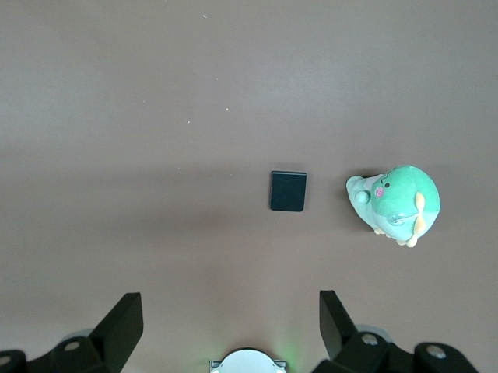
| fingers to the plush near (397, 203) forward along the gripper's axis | 30 centimetres |
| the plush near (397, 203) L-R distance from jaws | 24 centimetres to the right |
